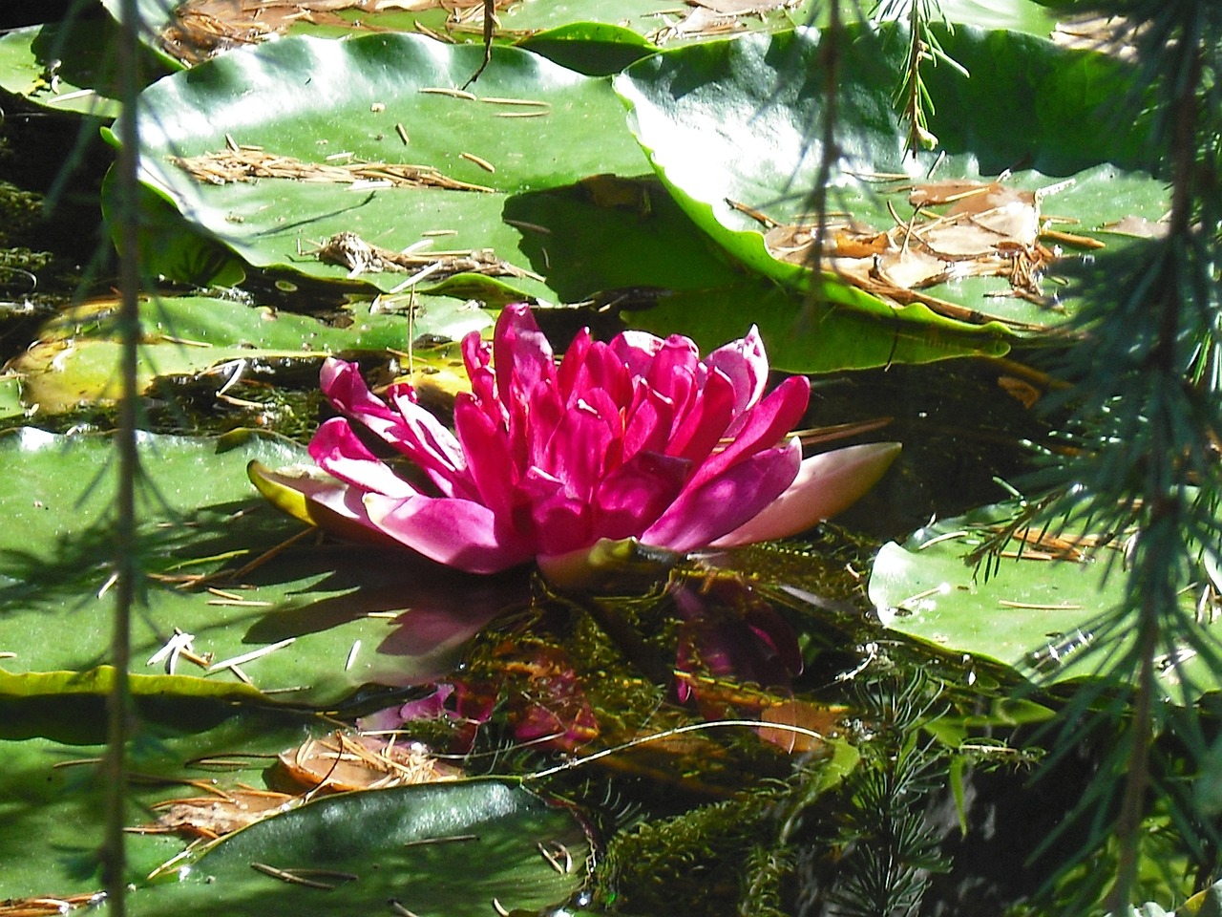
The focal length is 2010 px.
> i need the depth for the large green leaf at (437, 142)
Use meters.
0.565 metres
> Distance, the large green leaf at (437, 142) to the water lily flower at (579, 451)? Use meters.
0.188 metres
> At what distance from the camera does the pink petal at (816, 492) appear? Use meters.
0.421 metres
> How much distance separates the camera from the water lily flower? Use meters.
0.404 metres
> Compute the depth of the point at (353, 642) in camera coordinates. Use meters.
0.393 metres
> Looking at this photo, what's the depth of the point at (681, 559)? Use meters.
0.415 metres
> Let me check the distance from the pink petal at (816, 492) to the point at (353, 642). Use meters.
0.102 metres
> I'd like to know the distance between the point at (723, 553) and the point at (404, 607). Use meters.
0.070 metres
